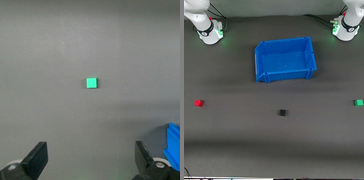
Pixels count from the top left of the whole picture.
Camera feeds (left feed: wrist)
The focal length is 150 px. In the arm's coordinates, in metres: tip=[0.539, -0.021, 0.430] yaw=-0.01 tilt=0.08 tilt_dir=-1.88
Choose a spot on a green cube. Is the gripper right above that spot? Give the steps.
Green cube: pixel (92, 83)
Where the gripper would land: (100, 92)
Error right in the image ≈ -0.033 m
Error up in the image ≈ 0.038 m
Image right, in the arm's axes = (cos(yaw), sin(yaw)) = (cos(-0.01), sin(-0.01)) = (1.000, -0.010)
Image up, in the arm's axes = (-sin(yaw), cos(yaw)) = (0.010, 1.000)
Move = error right * image right + error up * image up = -0.033 * (1.000, -0.010) + 0.038 * (0.010, 1.000) = (-0.033, 0.038) m
Target = tip + move = (0.539, -0.021) + (-0.033, 0.038) = (0.506, 0.017) m
Distance to move = sqrt((-0.033)^2 + 0.038^2) = 0.050 m
Lined up (within 0.02 m)? 0.050 >= 0.02, so no
